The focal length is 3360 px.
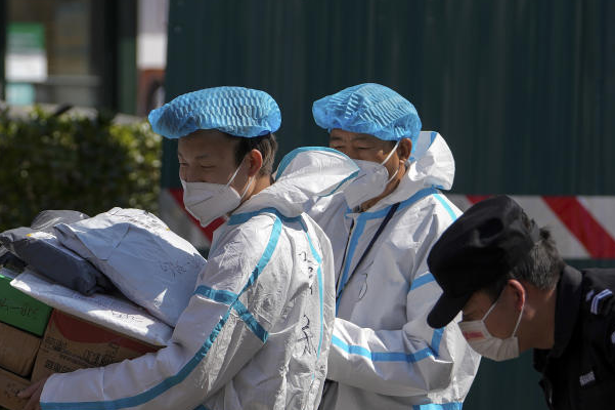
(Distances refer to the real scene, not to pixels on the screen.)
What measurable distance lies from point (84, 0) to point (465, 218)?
105 feet

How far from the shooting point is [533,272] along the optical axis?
6.96 m

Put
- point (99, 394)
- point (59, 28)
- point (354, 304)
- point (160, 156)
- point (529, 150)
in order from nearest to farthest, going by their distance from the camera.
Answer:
point (99, 394) → point (354, 304) → point (529, 150) → point (160, 156) → point (59, 28)

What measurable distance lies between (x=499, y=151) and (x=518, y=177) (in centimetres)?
15

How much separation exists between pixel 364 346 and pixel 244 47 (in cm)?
664

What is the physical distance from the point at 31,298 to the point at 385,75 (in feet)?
25.6

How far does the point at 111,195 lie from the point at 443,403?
930 cm

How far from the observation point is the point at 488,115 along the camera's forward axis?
49.4 ft

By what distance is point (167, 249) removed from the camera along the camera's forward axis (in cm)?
801

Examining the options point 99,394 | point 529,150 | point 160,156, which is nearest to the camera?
point 99,394

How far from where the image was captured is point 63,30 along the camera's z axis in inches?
1521

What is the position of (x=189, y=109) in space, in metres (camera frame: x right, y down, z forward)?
(-0.28, -0.22, 7.90)

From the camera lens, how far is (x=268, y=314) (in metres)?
7.70

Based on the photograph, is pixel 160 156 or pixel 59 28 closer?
pixel 160 156

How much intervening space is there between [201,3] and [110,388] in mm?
8660

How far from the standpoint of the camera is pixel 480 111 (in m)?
15.1

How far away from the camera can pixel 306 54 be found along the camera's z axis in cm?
1568

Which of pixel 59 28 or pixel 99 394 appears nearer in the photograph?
pixel 99 394

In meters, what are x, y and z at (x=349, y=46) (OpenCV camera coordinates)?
(0.19, -0.73, 15.52)

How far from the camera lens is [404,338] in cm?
956

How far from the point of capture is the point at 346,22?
51.0 ft

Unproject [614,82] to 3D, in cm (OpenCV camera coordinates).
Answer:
(133, -53, 1466)

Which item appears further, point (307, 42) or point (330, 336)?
point (307, 42)
